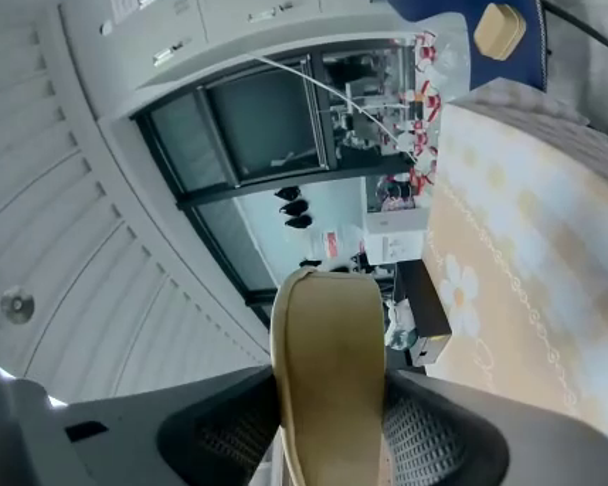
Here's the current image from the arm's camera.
Q: Who's farther from the camera here, the spot at 217,241 or the spot at 269,145?
A: Farther: the spot at 217,241
Q: Relative to the camera, is the spot at 204,265 nearer than the spot at 381,184?
A: No.
Q: please estimate depth for the spot at 257,224
A: Around 8.9 ft.
Q: Is the spot at 148,362 in excess of 4.6 ft from the lens?
A: Yes.
